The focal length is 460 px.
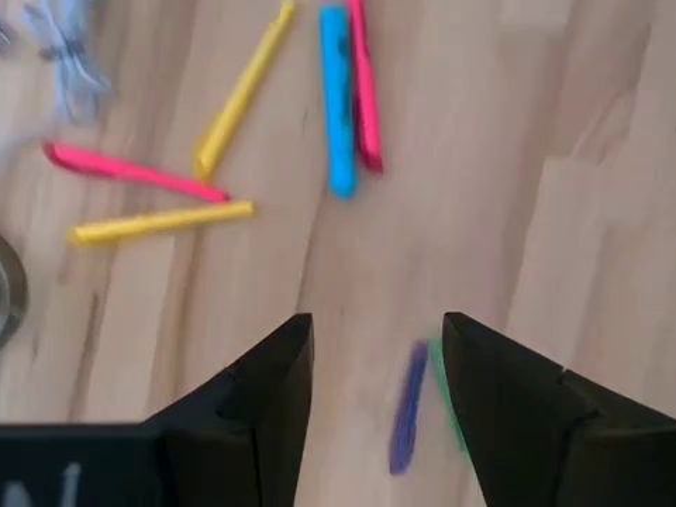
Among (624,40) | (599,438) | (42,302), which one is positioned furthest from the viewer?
(42,302)

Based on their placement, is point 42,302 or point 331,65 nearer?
point 331,65

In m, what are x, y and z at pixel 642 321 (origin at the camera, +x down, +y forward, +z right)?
(0.044, 0.289, 0.196)

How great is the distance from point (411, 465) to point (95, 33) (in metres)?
0.373

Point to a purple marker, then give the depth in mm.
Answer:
(410, 409), 303 mm

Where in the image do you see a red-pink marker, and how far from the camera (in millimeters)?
(127, 171), 314 millimeters

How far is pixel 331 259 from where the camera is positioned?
30.8 cm

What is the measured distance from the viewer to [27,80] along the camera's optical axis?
1.077ft

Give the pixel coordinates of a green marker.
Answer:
[445, 402]

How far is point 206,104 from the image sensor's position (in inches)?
12.42

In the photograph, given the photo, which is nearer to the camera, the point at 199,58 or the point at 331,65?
the point at 331,65

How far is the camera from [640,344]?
289 millimetres

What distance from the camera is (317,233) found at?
309 millimetres

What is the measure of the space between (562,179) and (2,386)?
0.421 metres

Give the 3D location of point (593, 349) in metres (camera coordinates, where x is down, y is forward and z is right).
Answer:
(0.063, 0.292, 0.166)

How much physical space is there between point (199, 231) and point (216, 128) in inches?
2.78

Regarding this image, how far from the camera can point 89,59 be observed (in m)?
0.311

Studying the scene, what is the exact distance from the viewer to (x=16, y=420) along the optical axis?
332mm

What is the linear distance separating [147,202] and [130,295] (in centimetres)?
6.7

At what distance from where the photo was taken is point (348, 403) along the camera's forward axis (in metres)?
0.308
